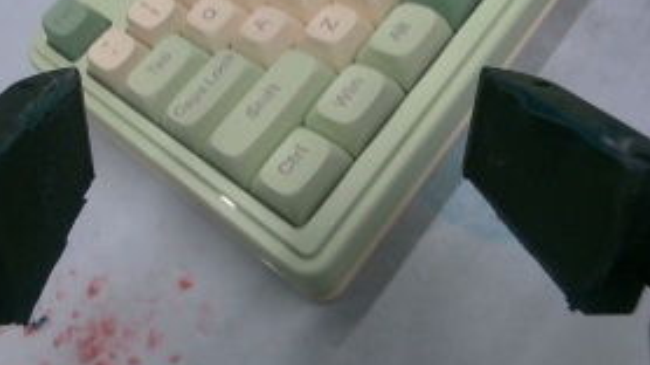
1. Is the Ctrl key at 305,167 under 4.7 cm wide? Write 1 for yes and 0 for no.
1
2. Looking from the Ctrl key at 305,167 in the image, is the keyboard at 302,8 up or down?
up
